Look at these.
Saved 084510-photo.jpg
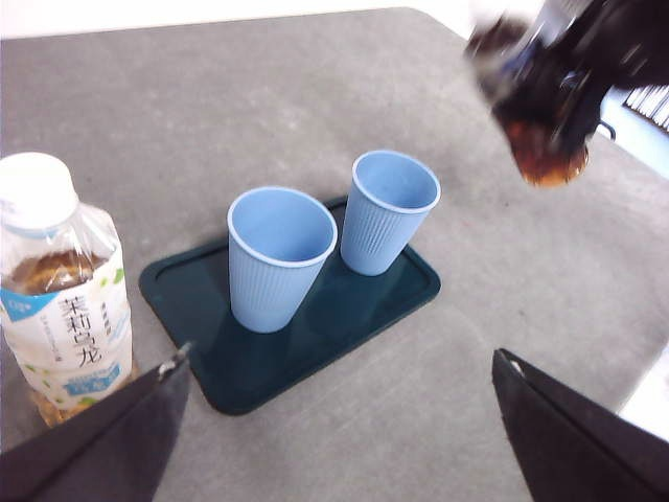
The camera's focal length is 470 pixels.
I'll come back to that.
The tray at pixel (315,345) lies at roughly 42.2 centimeters from the camera.
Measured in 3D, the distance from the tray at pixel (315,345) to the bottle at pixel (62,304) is 23.5 centimeters.
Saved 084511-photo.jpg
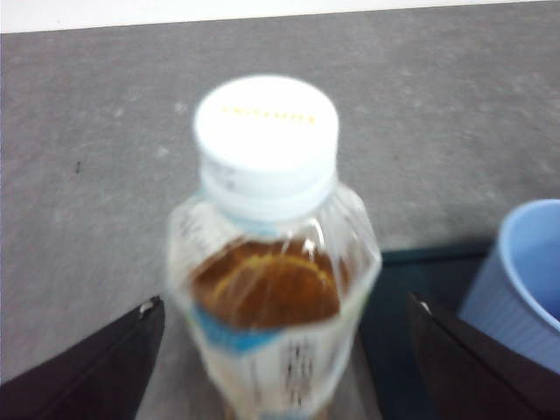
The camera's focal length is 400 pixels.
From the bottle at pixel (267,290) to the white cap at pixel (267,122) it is 4.4 centimeters.
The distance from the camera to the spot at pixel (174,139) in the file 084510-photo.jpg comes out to 56.1 centimeters.
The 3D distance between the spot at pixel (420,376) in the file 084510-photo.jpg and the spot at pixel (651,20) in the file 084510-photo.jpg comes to 31.4 centimeters.
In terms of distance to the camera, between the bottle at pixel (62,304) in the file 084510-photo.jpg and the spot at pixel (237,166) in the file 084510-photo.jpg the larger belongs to the spot at pixel (237,166) in the file 084510-photo.jpg.
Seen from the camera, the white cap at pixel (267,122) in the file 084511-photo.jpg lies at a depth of 9.4 centimeters.
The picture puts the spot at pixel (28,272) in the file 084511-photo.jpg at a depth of 30.3 centimeters.
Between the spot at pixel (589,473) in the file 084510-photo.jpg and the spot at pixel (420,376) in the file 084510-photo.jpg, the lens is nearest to the spot at pixel (589,473) in the file 084510-photo.jpg.
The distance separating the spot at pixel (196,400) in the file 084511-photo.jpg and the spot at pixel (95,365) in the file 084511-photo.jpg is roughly 18.4 centimeters.
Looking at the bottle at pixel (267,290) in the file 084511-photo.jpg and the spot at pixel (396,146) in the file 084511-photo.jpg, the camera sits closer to the bottle at pixel (267,290) in the file 084511-photo.jpg.
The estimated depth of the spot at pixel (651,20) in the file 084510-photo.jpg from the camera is 27.9 centimeters.
